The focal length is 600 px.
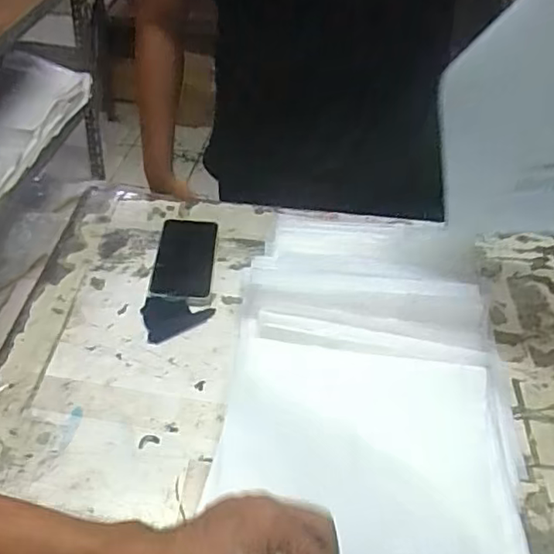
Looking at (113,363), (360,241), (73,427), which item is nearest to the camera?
(73,427)

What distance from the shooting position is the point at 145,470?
0.552m

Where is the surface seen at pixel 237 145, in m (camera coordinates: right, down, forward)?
(-0.088, -0.263, 1.251)

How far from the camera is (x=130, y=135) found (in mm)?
2158

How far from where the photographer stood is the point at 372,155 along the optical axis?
1280 millimetres

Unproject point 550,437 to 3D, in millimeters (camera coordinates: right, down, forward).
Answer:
(266, 163, 645)

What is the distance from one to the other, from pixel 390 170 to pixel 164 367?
0.779m

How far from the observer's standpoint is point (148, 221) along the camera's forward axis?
32.84 inches

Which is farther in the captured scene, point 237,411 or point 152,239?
point 152,239

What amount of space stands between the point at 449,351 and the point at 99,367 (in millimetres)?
376

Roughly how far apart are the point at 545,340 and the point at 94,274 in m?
0.539

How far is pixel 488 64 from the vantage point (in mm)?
656

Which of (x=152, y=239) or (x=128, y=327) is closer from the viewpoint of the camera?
(x=128, y=327)

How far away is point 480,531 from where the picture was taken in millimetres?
524

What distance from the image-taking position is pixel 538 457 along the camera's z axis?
0.624 m

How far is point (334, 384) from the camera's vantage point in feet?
2.096

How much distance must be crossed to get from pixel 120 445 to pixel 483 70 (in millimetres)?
519

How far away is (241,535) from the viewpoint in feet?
1.179

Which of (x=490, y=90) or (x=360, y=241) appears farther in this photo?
(x=360, y=241)

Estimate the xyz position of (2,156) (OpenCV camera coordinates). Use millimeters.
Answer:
(-680, -297, 1428)

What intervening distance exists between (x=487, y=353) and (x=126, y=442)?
394 millimetres

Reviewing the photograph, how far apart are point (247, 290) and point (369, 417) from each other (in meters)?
0.192

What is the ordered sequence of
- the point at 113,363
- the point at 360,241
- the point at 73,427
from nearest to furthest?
the point at 73,427, the point at 113,363, the point at 360,241
